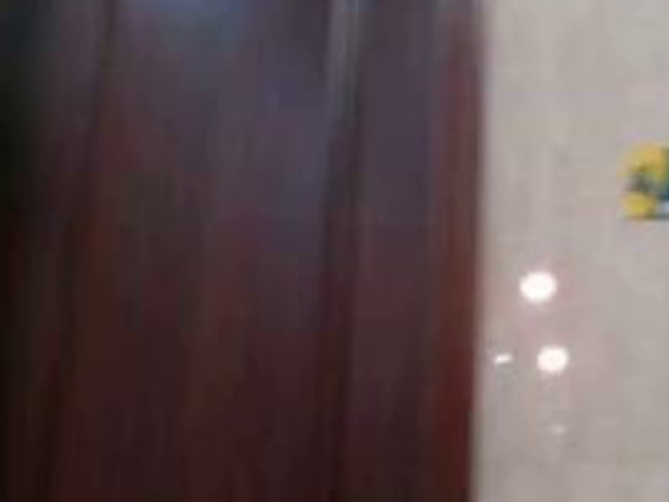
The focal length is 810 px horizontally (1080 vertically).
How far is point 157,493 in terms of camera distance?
41.57 inches

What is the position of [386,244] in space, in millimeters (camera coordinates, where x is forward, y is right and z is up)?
(1045, 68, 6)

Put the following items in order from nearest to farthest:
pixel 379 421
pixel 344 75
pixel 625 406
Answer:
pixel 625 406, pixel 379 421, pixel 344 75

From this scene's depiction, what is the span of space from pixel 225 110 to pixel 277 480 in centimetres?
40.4

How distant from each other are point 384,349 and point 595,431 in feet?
0.905

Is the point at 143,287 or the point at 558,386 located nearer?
the point at 558,386

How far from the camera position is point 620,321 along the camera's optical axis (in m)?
0.872

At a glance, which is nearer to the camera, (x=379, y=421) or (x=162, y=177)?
(x=379, y=421)

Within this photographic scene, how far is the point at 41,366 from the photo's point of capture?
3.765 ft

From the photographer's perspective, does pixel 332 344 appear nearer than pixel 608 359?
No

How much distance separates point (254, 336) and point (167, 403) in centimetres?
13.7

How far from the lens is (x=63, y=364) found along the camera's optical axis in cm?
113.8

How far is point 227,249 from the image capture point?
3.643 ft

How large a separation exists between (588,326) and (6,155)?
2.843 feet

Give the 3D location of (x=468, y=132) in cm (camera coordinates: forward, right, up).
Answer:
(94.9, 15.7, 10.3)

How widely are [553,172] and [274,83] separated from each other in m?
0.415

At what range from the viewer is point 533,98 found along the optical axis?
95.9cm

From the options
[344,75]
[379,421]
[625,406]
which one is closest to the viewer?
[625,406]

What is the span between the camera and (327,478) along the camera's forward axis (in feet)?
3.276

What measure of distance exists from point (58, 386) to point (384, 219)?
489 mm

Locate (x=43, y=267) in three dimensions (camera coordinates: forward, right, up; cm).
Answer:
(118.5, -42.3, -1.8)

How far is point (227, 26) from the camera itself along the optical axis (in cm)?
119.5

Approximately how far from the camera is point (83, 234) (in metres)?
1.180
